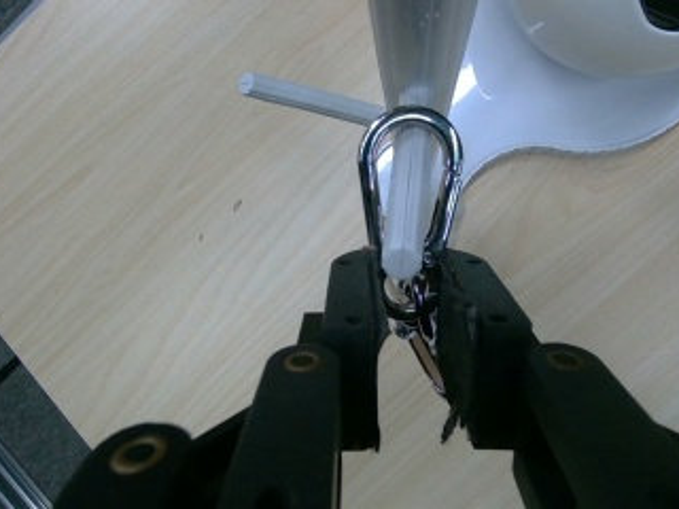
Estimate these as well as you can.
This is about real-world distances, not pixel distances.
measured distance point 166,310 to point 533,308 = 0.242 m
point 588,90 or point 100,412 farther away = Point 100,412
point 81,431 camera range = 0.326 m
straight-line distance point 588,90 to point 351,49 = 0.152 m
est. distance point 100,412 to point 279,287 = 0.151 m
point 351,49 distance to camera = 0.305 m
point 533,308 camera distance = 0.283 m
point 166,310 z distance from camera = 0.319 m
